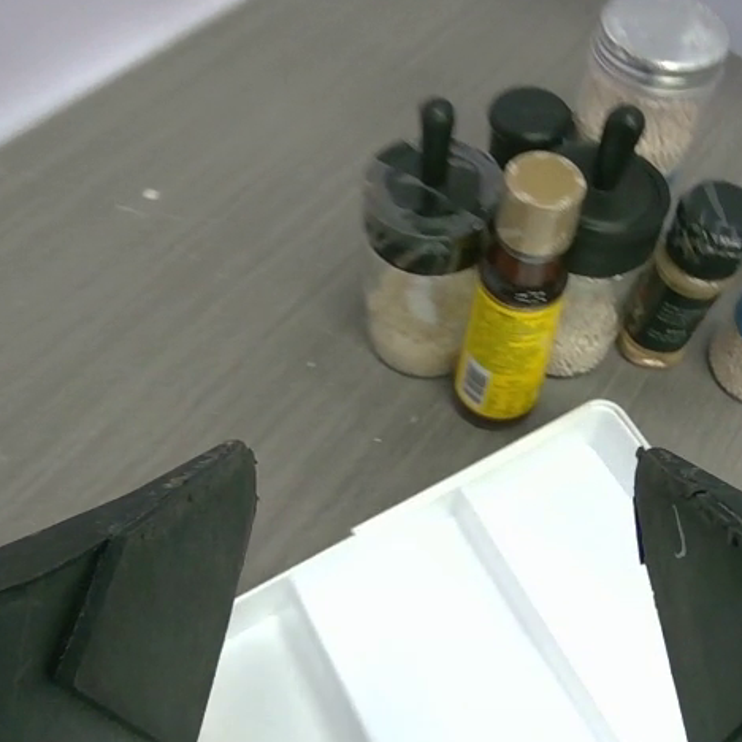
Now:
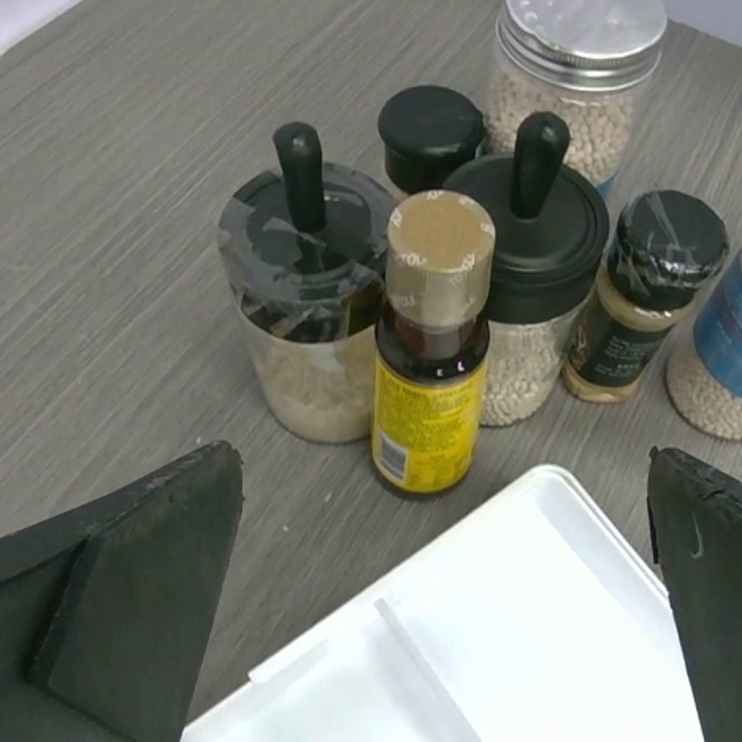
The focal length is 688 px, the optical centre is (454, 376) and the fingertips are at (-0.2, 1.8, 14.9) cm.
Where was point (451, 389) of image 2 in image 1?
[534, 314]
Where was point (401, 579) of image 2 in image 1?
[478, 473]
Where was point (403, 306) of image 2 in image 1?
[508, 237]
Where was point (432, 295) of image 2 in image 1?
[533, 227]
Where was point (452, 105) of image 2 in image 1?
[549, 102]
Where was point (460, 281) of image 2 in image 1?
[557, 217]
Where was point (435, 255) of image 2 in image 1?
[539, 195]
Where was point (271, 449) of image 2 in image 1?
[369, 378]
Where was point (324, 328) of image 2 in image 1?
[437, 263]
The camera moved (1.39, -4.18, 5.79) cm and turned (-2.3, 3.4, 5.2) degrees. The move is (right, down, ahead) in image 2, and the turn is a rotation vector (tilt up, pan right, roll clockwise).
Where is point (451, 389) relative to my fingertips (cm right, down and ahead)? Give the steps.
In image 1: (534, 314)
Lens distortion: small
Corrected for the turn = (534, 314) rotated by (2.3, -3.4, -5.2) degrees = (486, 281)
Disparity in y = 281 - 389 = -108 px
Pixels from centre = 281 - 376 = -95 px
Depth = (focal length * move down - pixels from centre * move ahead) / disparity = (688 * (-4.18) - (-95) * 5.79) / (-108) = (-2875.84 - (-550.05)) / (-108) = -2325.79 / (-108) = 21.5 cm
Right of the camera = (x - centre x) * depth / focal length = (451 - 454) * 21.5 / 688 = -0.1 cm
Down from the camera = (y - centre y) * depth / focal length = (389 - 376) * 21.5 / 688 = 0.4 cm
Offset = (right, down, depth) - fingertips = (-0.1, 0.4, 21.5) - (-0.2, 1.8, 14.9) = (0.1, -1.4, 6.6) cm
Between the fingers? no
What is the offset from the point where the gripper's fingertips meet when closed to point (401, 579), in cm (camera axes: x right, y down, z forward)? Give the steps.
In image 1: (478, 473)
Lens distortion: small
Corrected for the turn = (478, 473) rotated by (2.3, -3.4, -5.2) degrees = (445, 444)
Disparity in y = 444 - 579 = -135 px
Pixels from centre = 444 - 376 = 68 px
Depth = (focal length * move down - pixels from centre * move ahead) / disparity = (688 * (-4.18) - 68 * 5.79) / (-135) = (-2875.84 - 393.72) / (-135) = -3269.56 / (-135) = 24.2 cm
Right of the camera = (x - centre x) * depth / focal length = (401 - 454) * 24.2 / 688 = -1.9 cm
Down from the camera = (y - centre y) * depth / focal length = (579 - 376) * 24.2 / 688 = 7.1 cm
Offset = (right, down, depth) - fingertips = (-1.9, 7.1, 24.2) - (-0.2, 1.8, 14.9) = (-1.7, 5.3, 9.3) cm
Between the fingers? no
